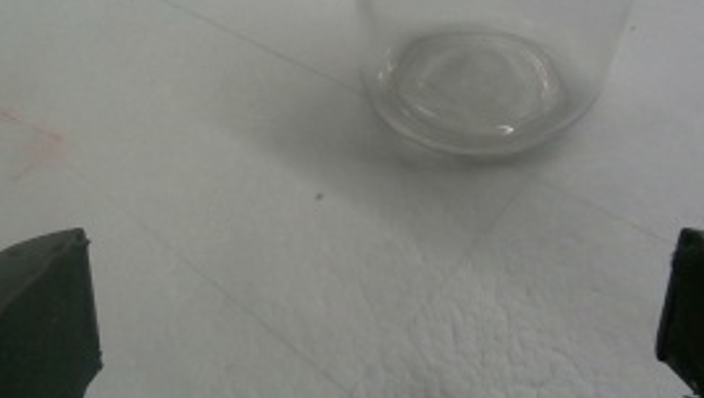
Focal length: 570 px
Operator: I need to know which is nearer the camera, point x=304, y=370 or point x=124, y=45.
A: point x=304, y=370 B: point x=124, y=45
Robot: A
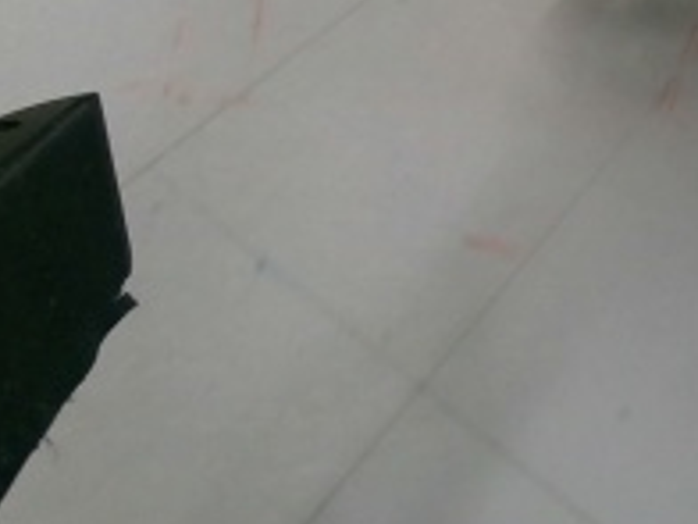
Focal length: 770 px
Operator: I need to know which is nearer the camera, point x=343, y=386 or point x=48, y=333.
A: point x=48, y=333 B: point x=343, y=386
Robot: A
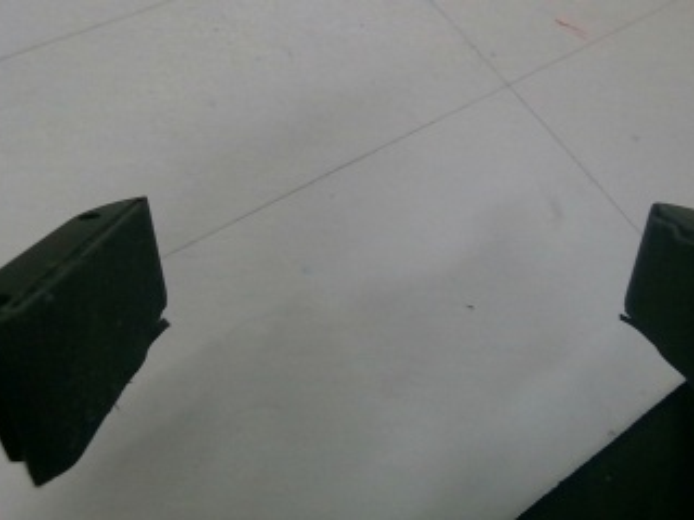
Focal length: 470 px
Operator: I need to know which is nearer the camera, point x=471, y=217 or point x=209, y=360.
A: point x=209, y=360 B: point x=471, y=217
Robot: A
